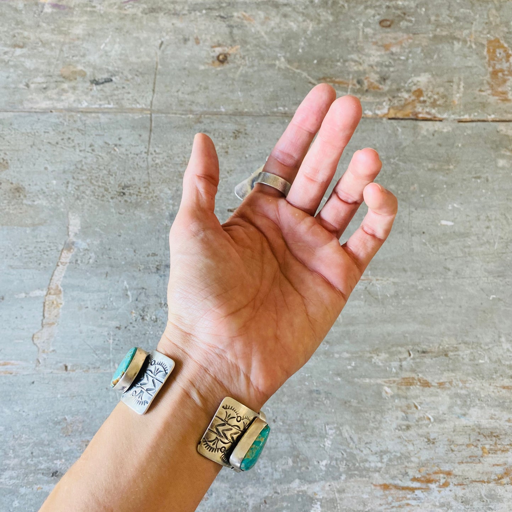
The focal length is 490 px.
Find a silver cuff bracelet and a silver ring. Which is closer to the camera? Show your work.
Silver cuff bracelet: at (235, 436), depth ≈ 25.1 cm
Silver ring: at (263, 179), depth ≈ 30.1 cm
Depths: 25.1 < 30.1
Closer to the camera: silver cuff bracelet
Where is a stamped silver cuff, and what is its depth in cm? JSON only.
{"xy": [145, 379], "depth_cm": 25.5}
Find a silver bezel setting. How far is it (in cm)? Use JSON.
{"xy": [131, 370], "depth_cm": 25.1}
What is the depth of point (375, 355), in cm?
37.0
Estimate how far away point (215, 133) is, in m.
0.39
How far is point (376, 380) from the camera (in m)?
0.37
